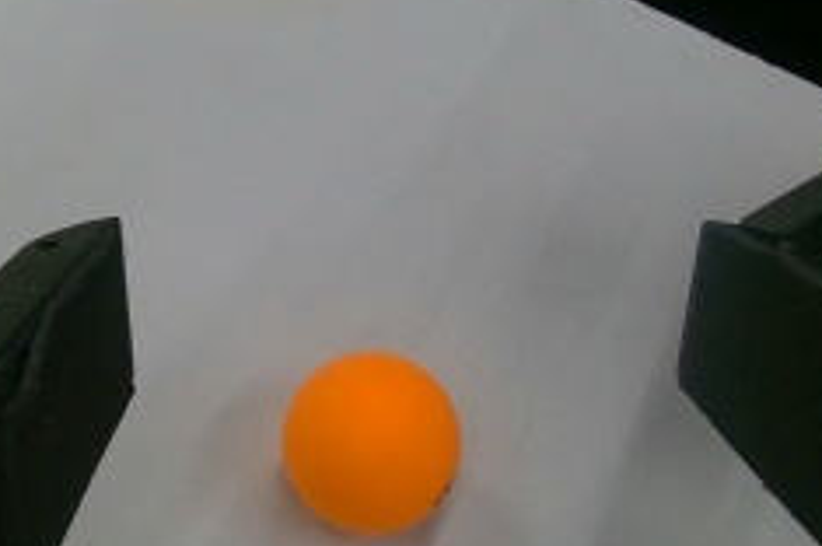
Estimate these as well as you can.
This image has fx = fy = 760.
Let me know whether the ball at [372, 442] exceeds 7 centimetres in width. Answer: No
